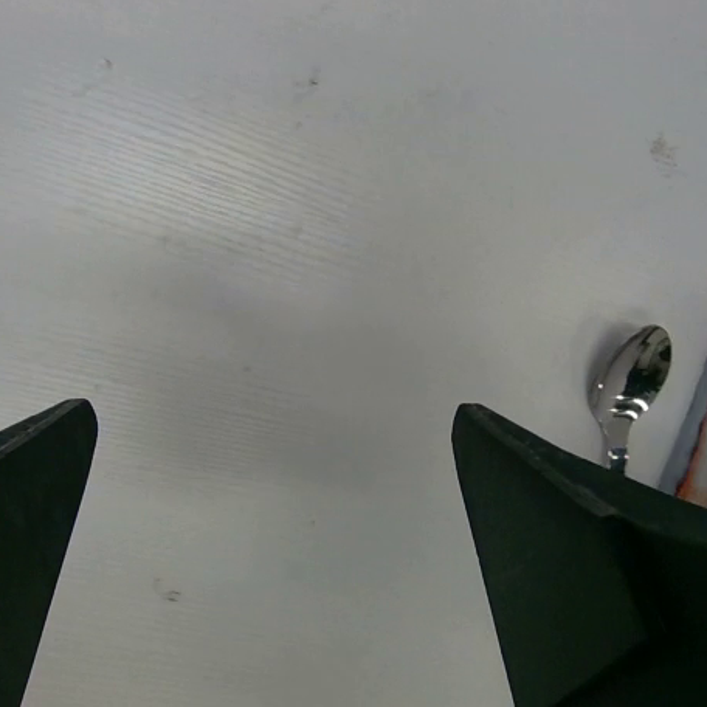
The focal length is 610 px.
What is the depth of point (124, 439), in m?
0.305
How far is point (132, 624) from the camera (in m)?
0.321
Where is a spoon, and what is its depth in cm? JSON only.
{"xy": [628, 385], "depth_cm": 32.5}
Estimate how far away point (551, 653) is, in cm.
9.2
